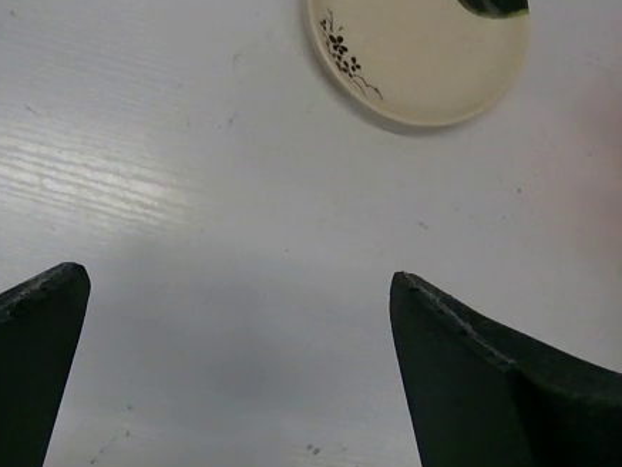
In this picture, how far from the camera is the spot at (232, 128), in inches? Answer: Close to 13.3 in.
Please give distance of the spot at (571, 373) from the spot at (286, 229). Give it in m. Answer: Estimated: 0.270 m.
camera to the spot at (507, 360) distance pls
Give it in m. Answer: The camera is 0.090 m from the spot at (507, 360).
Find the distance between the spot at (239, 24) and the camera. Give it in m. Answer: About 0.338 m from the camera.
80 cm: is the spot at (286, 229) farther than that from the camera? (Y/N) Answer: N
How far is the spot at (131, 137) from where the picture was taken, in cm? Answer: I'd say 31.9 cm.
